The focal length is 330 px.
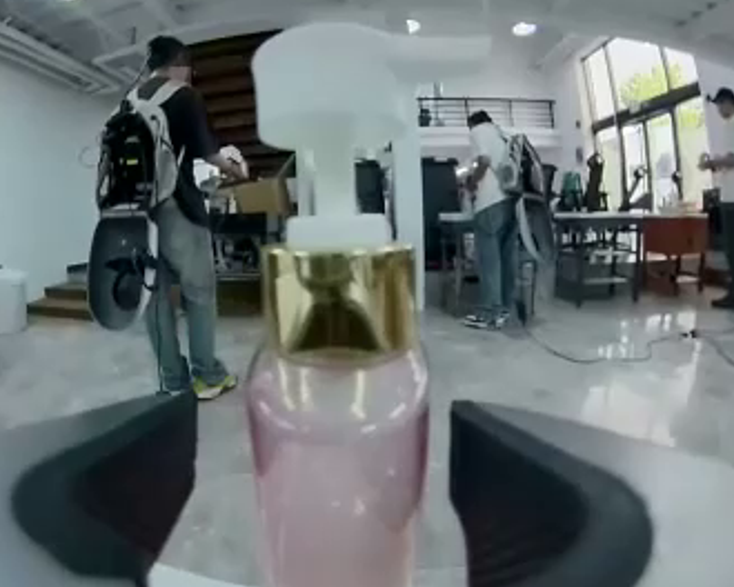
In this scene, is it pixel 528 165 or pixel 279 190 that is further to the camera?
pixel 279 190

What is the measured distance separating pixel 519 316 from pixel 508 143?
130.3cm

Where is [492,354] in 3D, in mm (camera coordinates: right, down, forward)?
(769, 384, 2057)

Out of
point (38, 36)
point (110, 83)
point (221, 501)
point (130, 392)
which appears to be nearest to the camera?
point (221, 501)

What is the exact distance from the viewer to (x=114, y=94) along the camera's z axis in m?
3.132

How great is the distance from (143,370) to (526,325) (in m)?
2.588

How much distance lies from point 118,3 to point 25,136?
64.51 inches

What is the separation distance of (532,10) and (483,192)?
2178 mm

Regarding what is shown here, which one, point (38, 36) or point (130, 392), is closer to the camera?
point (130, 392)

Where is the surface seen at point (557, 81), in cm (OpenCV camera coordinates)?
(357.3, -363.5, 497.8)

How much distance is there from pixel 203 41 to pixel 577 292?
4243 mm

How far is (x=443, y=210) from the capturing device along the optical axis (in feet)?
9.920

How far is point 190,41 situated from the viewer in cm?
239.4

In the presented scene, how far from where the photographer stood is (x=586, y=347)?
2036 millimetres

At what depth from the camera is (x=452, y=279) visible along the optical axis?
304.2cm

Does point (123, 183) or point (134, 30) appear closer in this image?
point (123, 183)

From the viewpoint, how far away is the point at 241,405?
147.8 cm

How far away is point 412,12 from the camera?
2.338 metres

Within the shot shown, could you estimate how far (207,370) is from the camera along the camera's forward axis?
148.1cm

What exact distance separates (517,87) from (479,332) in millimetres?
5006

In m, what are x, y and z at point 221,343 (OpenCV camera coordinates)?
(-0.979, 0.365, 2.167)

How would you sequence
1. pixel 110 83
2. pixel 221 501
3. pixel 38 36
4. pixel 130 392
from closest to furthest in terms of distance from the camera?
pixel 221 501 < pixel 130 392 < pixel 38 36 < pixel 110 83

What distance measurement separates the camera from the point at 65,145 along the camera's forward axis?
2.581 meters
